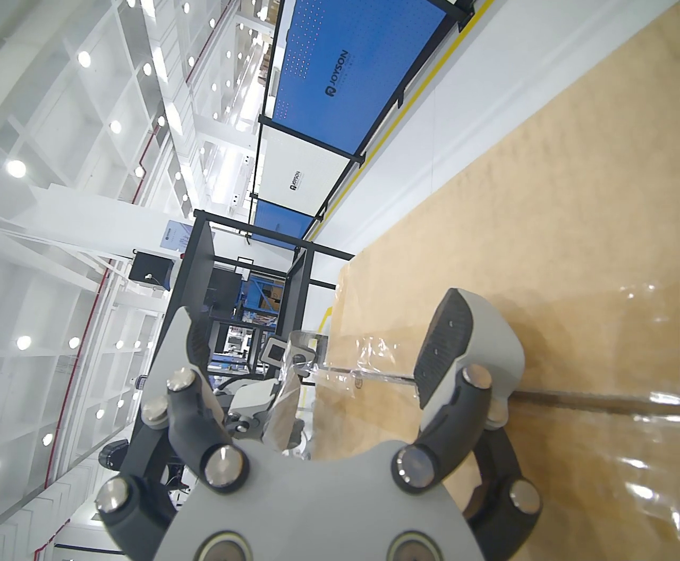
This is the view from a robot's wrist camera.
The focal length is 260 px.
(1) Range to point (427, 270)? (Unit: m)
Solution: 0.16 m.
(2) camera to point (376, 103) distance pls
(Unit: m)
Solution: 2.16 m.
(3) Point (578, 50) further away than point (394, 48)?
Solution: Nope.
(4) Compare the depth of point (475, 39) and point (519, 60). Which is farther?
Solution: Point (475, 39).
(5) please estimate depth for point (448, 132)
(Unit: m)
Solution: 1.51 m.
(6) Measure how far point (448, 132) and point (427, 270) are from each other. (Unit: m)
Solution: 1.73 m.
